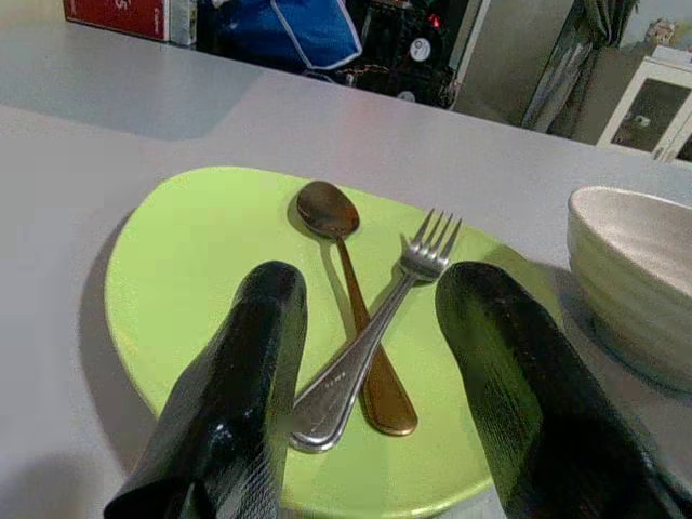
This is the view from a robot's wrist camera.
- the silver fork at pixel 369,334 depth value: 18 cm.
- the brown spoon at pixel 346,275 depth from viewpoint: 22 cm.
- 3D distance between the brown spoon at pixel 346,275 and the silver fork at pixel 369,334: 5 cm.
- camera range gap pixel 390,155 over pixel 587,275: 21 cm.
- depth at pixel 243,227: 25 cm.
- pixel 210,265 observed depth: 21 cm.
